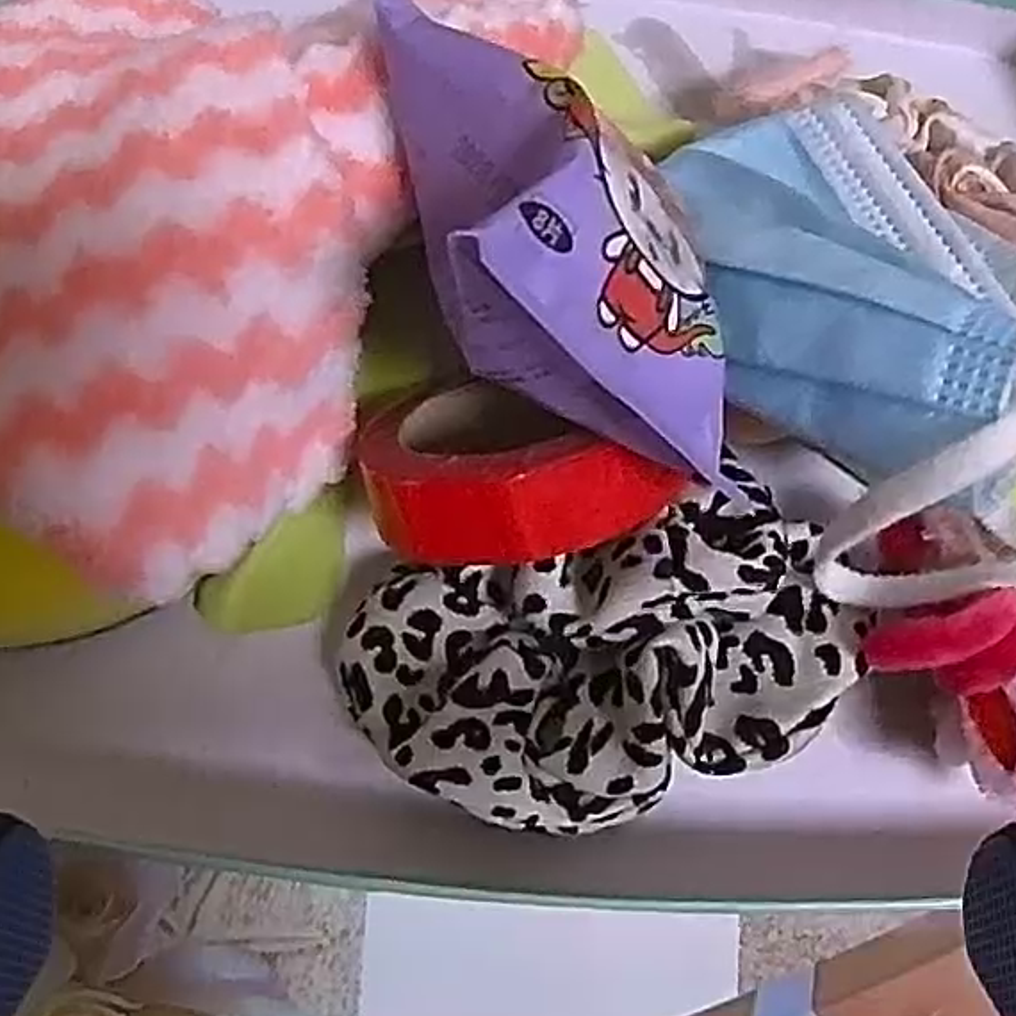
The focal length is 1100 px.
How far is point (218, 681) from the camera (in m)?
0.194
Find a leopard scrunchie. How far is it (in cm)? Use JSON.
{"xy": [589, 672], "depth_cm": 17.6}
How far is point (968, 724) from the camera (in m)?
0.172
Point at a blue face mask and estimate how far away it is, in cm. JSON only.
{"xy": [856, 280], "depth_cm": 16.4}
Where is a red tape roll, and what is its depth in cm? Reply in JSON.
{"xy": [517, 485], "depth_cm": 16.4}
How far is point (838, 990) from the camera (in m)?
0.177
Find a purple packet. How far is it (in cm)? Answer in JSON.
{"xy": [571, 262], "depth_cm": 13.7}
